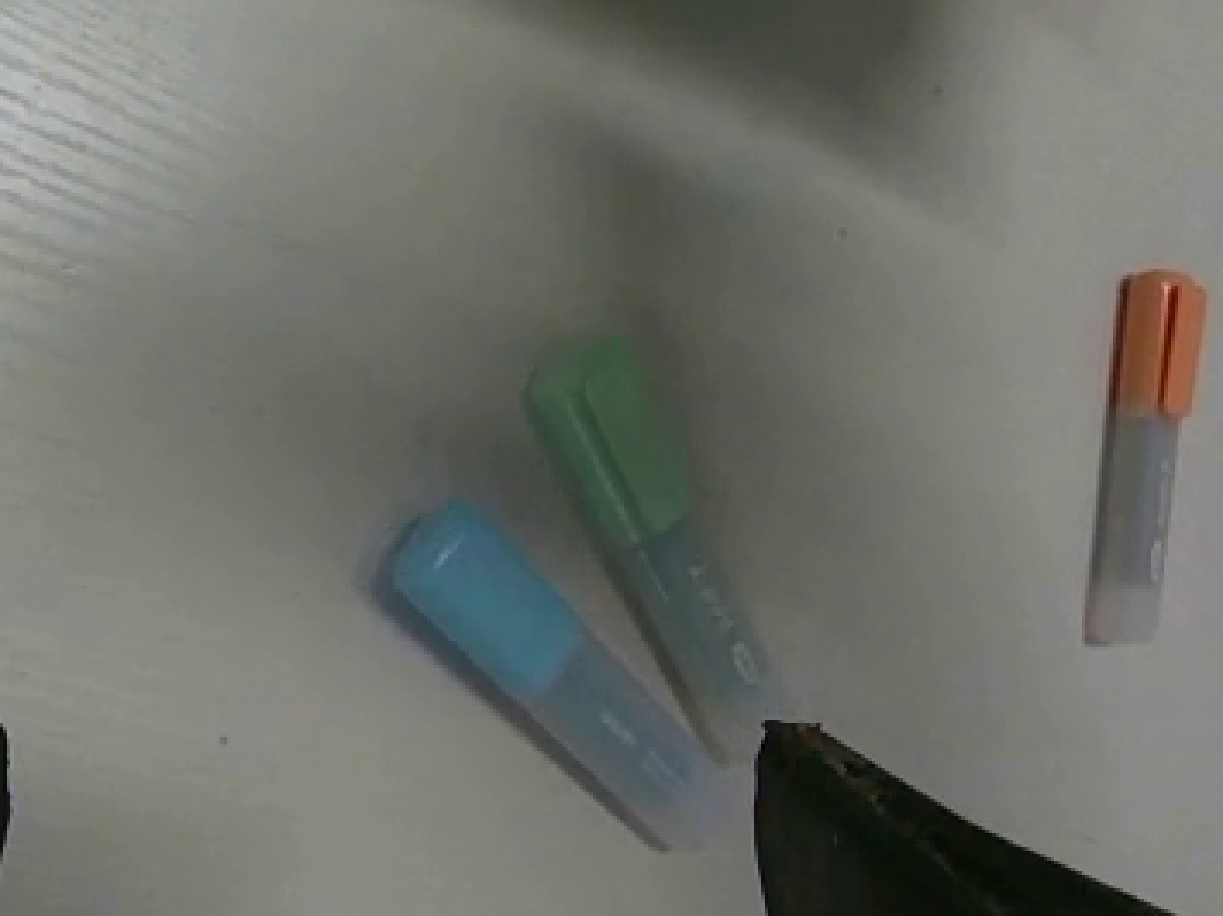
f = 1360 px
Depth estimate for the orange-capped marker at (1162, 308), please. Report lengths in mm. No need to be exact.
416 millimetres.
Quick question, how long is the green cap, in mm? No need to be exact.
46 millimetres.
Does the light blue marker at (459, 569) stretch wider than 10 millimetres? Reply YES or NO.
YES.
Give me the width of the green cap, please. Report lengths in mm. No need to be exact.
28 millimetres.
